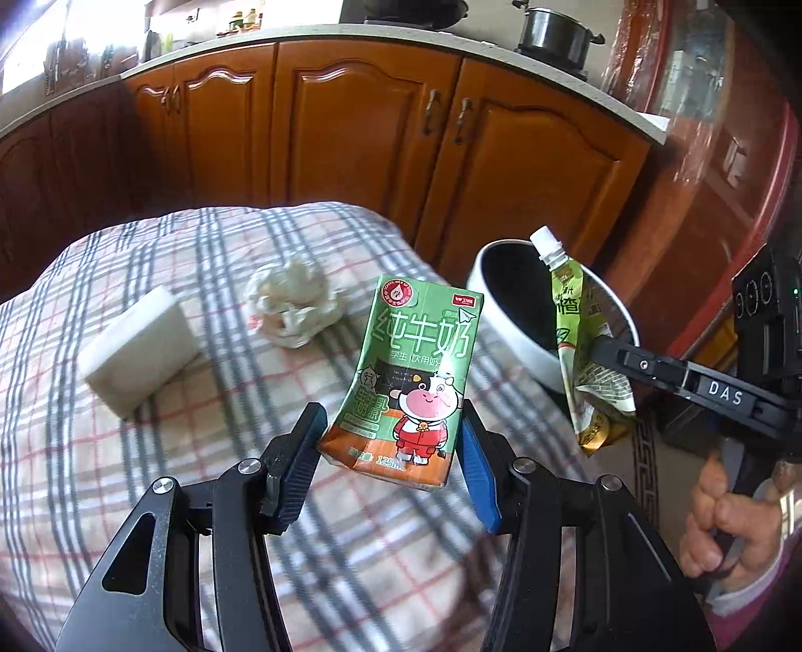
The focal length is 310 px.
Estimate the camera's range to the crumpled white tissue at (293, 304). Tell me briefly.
Around 19.6 cm.
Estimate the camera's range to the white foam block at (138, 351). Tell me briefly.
Around 13.8 cm.
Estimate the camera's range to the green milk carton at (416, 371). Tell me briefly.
Around 11.5 cm.
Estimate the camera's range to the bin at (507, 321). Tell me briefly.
Around 23.2 cm.
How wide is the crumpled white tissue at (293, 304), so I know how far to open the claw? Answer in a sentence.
It measures about 6.2 cm.
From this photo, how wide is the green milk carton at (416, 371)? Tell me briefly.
Best guess: 4.1 cm.
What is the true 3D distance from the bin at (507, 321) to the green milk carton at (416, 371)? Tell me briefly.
About 14.6 cm, straight-line.
